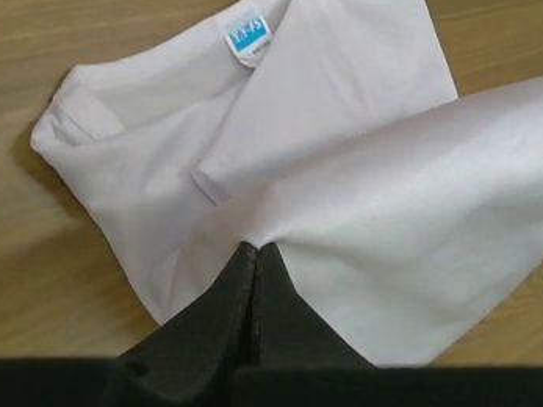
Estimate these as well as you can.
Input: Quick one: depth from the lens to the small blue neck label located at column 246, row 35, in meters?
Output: 0.307 meters.
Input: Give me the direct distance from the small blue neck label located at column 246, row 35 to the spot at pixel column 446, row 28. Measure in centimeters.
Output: 16.3 centimeters.
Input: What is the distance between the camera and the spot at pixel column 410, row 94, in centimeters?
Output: 36.3 centimeters.
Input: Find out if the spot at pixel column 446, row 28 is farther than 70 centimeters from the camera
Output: No.
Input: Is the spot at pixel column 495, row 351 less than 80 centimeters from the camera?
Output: Yes.
